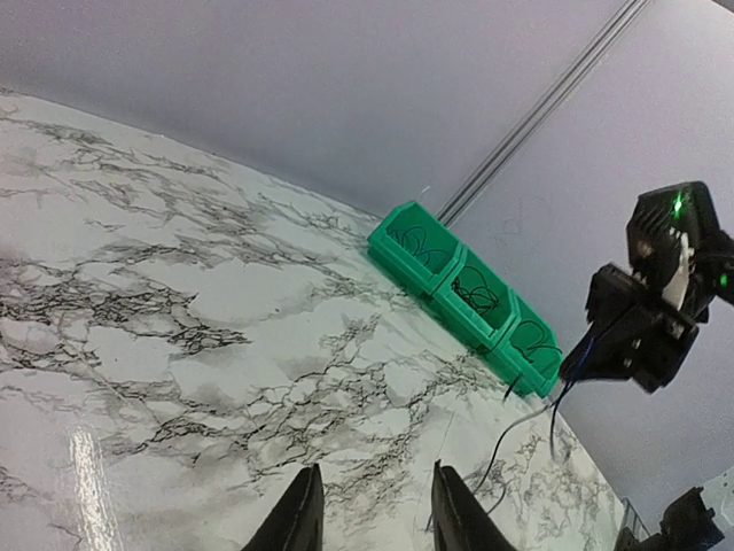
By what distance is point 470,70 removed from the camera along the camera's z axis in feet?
2.02

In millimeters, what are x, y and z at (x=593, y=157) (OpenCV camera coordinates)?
(457, -261, 691)

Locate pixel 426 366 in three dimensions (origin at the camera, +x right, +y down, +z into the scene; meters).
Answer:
(0.060, 0.097, 0.440)

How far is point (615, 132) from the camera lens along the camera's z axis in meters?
0.66

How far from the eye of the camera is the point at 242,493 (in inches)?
7.55

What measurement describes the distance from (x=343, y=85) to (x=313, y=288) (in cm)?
33.2

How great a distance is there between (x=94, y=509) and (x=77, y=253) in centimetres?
18.1

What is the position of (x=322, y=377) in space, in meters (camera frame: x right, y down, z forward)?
(-0.043, 0.078, 0.314)

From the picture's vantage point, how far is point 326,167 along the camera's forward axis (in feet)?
2.09

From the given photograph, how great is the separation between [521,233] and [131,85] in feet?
2.47

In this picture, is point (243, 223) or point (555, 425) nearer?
point (243, 223)

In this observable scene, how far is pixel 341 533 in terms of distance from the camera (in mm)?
210

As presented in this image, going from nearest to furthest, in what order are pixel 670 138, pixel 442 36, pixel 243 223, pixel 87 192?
pixel 87 192
pixel 243 223
pixel 442 36
pixel 670 138

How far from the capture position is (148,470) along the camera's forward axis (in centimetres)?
16.4

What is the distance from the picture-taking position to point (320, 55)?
479 millimetres

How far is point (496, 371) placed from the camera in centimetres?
56.1

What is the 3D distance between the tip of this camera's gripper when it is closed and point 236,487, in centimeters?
14.2

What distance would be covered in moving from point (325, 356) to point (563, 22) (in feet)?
2.57

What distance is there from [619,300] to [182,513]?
1.051ft

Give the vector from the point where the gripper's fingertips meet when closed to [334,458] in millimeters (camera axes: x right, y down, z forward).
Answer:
(-29, 71, 162)

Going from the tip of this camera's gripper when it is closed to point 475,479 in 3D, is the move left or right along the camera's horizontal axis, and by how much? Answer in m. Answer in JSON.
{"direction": "right", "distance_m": 0.097}

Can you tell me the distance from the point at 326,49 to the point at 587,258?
0.60 m

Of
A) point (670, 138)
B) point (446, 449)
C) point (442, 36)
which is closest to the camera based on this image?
point (446, 449)

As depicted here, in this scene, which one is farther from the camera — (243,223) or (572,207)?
(572,207)

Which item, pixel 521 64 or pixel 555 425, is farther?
pixel 521 64

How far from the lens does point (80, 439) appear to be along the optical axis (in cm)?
14.8

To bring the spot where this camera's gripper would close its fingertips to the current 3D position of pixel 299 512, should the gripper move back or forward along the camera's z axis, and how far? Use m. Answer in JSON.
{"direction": "back", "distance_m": 0.024}
